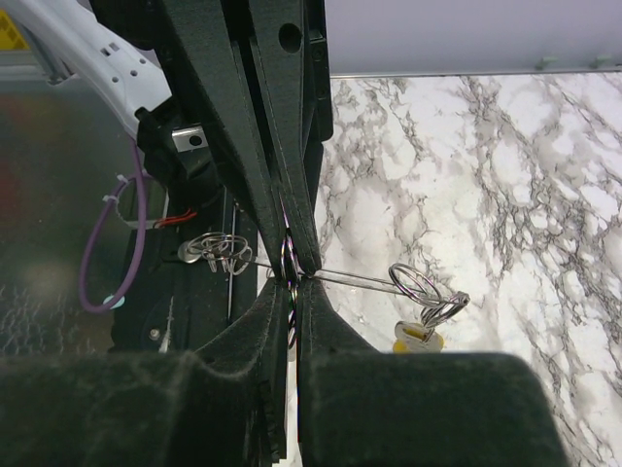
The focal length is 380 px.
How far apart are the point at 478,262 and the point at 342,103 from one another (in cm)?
31.7

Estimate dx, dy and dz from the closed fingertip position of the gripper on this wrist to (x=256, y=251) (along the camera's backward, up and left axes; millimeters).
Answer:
(-312, 1, 64)

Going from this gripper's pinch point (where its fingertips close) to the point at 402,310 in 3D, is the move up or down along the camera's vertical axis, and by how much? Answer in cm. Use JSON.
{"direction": "down", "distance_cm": 6.3}

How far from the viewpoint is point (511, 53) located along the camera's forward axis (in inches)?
26.39

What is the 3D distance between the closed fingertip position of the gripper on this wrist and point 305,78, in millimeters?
85

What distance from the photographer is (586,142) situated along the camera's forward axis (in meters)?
0.558

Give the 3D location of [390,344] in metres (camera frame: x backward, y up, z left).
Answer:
(-0.403, -0.115, -0.081)

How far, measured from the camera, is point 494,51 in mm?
666

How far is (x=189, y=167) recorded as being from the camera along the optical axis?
1.261ft

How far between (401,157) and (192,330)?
357 millimetres

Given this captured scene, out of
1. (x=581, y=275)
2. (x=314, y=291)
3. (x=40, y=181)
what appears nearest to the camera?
(x=314, y=291)

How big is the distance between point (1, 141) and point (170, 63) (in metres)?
0.570

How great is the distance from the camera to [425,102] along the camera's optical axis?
60.0 centimetres

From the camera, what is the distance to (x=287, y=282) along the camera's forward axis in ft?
0.437

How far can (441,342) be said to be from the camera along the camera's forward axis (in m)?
0.387

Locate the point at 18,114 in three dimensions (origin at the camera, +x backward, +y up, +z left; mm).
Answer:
(-577, 187, 452)

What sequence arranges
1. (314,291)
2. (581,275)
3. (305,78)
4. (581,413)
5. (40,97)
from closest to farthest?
(314,291) < (305,78) < (581,413) < (581,275) < (40,97)

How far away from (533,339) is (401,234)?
0.182 meters

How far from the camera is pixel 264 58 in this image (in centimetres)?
12.6

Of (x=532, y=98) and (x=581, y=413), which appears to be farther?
(x=532, y=98)

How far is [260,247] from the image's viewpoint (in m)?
0.464

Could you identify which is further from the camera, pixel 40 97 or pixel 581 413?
pixel 40 97

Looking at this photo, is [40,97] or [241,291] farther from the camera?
[40,97]

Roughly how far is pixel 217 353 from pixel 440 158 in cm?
52.1

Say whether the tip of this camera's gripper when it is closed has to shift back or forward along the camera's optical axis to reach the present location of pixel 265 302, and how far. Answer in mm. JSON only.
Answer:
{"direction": "back", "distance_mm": 37}

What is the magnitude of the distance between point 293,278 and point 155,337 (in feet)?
1.063

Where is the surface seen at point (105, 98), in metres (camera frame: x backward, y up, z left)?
(-0.372, 0.136, 0.206)
